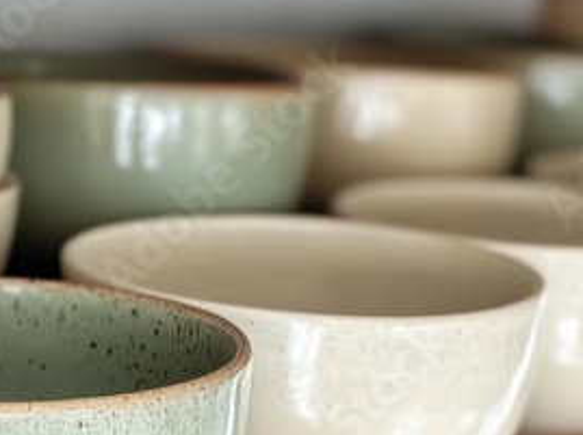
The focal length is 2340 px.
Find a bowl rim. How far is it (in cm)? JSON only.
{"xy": [315, 226], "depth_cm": 88.9}
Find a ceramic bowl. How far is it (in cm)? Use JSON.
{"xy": [345, 358], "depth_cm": 75.5}
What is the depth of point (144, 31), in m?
1.165
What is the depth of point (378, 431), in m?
0.766
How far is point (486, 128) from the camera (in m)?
1.080
